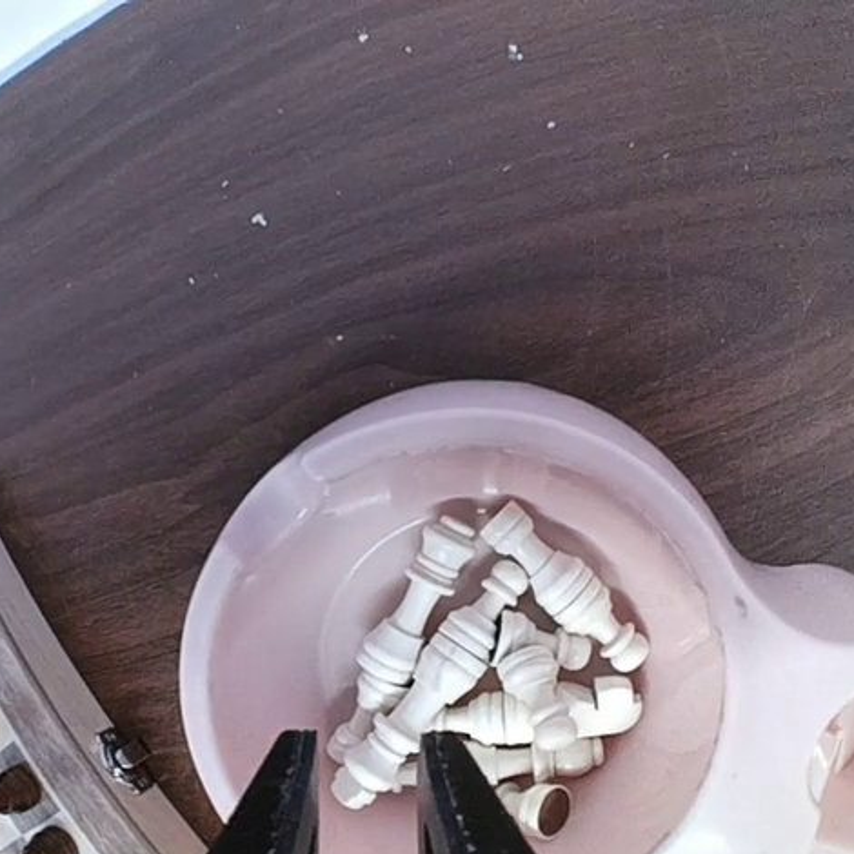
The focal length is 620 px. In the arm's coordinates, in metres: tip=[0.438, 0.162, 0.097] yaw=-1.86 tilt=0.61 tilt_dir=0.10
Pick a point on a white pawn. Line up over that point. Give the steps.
White pawn: at (387, 658)
Going straight down, the gripper lands at: (432, 666)
Gap right in the image ≈ -0.012 m
Gap up in the image ≈ 0.003 m
Image right, in the arm's axes = (cos(yaw), sin(yaw)) = (cos(-1.86), sin(-1.86)) = (-0.285, -0.958)
Image up, in the arm's axes = (-sin(yaw), cos(yaw)) = (0.958, -0.285)
Move = gap right * image right + gap up * image up = -0.012 * (-0.285, -0.958) + 0.003 * (0.958, -0.285) = (0.006, 0.011) m
New position = tip + move = (0.438, 0.162) + (0.006, 0.011) = (0.444, 0.173) m
Length of the move = sqrt(0.006^2 + 0.011^2) = 0.013 m
Lined up before the move (within 0.02 m)? 0.013 < 0.02, so yes
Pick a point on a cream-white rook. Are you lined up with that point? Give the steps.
Cream-white rook: at (573, 595)
Going straight down, the gripper lands at: (432, 666)
Gap right in the image ≈ 0.038 m
Gap up in the image ≈ 0.020 m
Image right, in the arm's axes = (cos(yaw), sin(yaw)) = (cos(-1.86), sin(-1.86)) = (-0.285, -0.958)
Image up, in the arm's axes = (-sin(yaw), cos(yaw)) = (0.958, -0.285)
Move = gap right * image right + gap up * image up = 0.038 * (-0.285, -0.958) + 0.020 * (0.958, -0.285) = (0.008, -0.042) m
New position = tip + move = (0.438, 0.162) + (0.008, -0.042) = (0.446, 0.120) m
Length of the move = sqrt(0.008^2 + (-0.042)^2) = 0.043 m
Lined up (within 0.02 m)? 0.043 >= 0.02, so no
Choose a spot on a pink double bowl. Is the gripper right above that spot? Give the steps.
Pink double bowl: at (774, 754)
Going straight down, the gripper lands at: (432, 666)
Gap right in the image ≈ 0.086 m
Gap up in the image ≈ -0.018 m
Image right, in the arm's axes = (cos(yaw), sin(yaw)) = (cos(-1.86), sin(-1.86)) = (-0.285, -0.958)
Image up, in the arm's axes = (-sin(yaw), cos(yaw)) = (0.958, -0.285)
Move = gap right * image right + gap up * image up = 0.086 * (-0.285, -0.958) + (-0.018) * (0.958, -0.285) = (-0.042, -0.077) m
New position = tip + move = (0.438, 0.162) + (-0.042, -0.077) = (0.396, 0.085) m
Length of the move = sqrt((-0.042)^2 + (-0.077)^2) = 0.088 m
Lined up (within 0.02 m)? 0.088 >= 0.02, so no
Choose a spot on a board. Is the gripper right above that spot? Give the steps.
Board: at (8, 664)
Going straight down, the gripper lands at: (432, 666)
Gap right in the image ≈ -0.147 m
Gap up in the image ≈ -0.012 m
Image right, in the arm's axes = (cos(yaw), sin(yaw)) = (cos(-1.86), sin(-1.86)) = (-0.285, -0.958)
Image up, in the arm's axes = (-sin(yaw), cos(yaw)) = (0.958, -0.285)
Move = gap right * image right + gap up * image up = -0.147 * (-0.285, -0.958) + (-0.012) * (0.958, -0.285) = (0.030, 0.144) m
New position = tip + move = (0.438, 0.162) + (0.030, 0.144) = (0.468, 0.306) m
Length of the move = sqrt(0.030^2 + 0.144^2) = 0.147 m
Lined up (within 0.02 m)? 0.147 >= 0.02, so no
